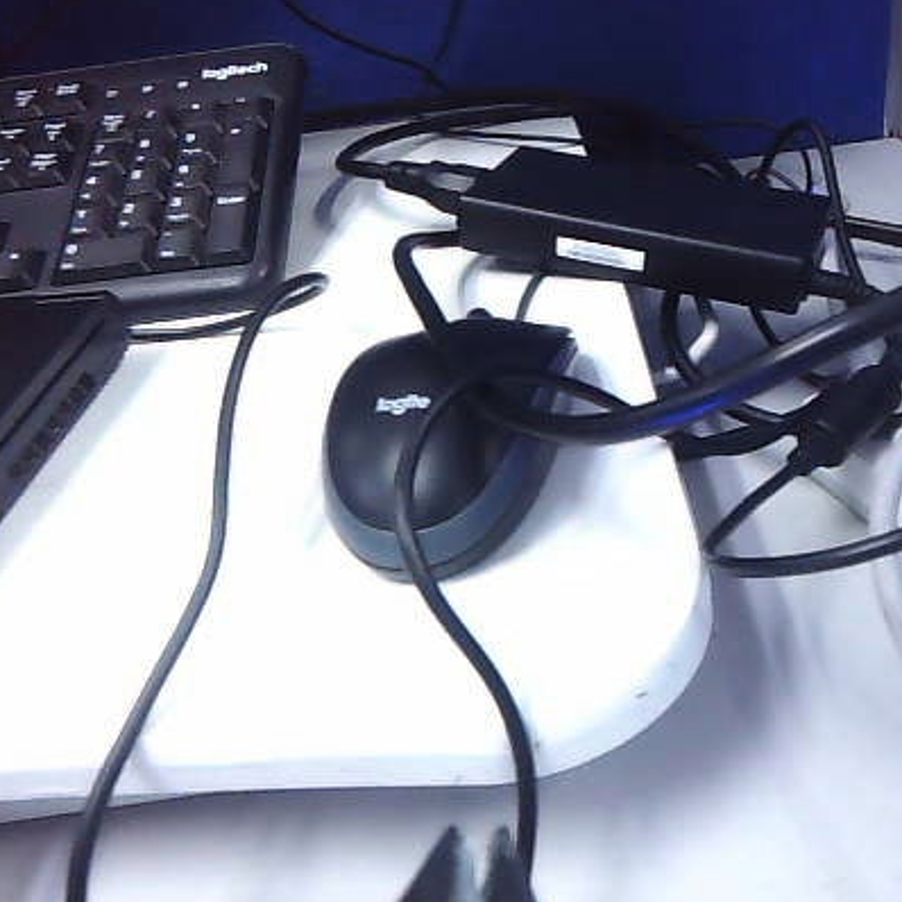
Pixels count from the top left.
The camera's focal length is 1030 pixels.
How far forward of the tool tip is the mouse, along the tool axis (cm)? Round it. Number only. 14
Compute the lateral displacement of the separate black keyboard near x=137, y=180 from the center of the fingertips. I need it in cm. Round it. Number only. Count left as positive. 17
Gripper aimed at the mouse, within 3 cm? No
